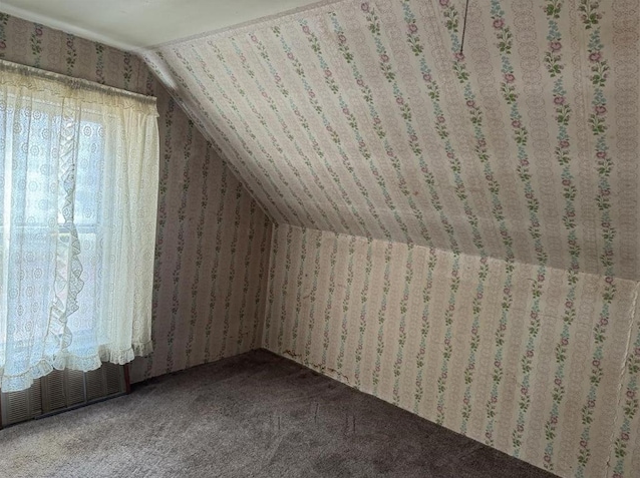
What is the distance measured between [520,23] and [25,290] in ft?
7.98

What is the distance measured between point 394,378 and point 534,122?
1901 mm

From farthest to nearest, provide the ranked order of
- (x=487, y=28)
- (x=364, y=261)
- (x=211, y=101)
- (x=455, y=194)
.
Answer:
(x=364, y=261)
(x=211, y=101)
(x=455, y=194)
(x=487, y=28)

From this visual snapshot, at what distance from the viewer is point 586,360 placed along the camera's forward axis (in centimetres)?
237

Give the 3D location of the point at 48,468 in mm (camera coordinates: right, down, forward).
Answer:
(-1221, 1034, 2139)

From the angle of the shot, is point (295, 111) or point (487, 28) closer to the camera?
point (487, 28)

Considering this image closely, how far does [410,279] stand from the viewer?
3004 mm

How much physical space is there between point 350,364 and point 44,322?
1918 millimetres

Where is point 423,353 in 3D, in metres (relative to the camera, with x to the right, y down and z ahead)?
(0.64, 0.71, 2.94)

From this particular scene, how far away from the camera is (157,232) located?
3064 mm

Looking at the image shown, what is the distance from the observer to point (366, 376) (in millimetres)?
3246

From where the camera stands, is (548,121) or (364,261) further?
(364,261)

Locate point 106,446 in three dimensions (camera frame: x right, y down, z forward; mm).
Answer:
(-1050, 1022, 2340)

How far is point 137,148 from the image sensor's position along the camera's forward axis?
272 centimetres

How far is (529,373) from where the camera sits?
254 cm

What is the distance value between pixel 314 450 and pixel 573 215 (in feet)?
5.59

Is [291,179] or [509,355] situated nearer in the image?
[509,355]

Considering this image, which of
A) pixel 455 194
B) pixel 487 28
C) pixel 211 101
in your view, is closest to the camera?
pixel 487 28

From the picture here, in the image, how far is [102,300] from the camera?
266 centimetres

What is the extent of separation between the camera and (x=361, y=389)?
10.7 ft

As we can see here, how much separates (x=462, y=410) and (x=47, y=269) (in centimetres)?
240

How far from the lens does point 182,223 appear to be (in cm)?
319

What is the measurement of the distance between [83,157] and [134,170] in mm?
290
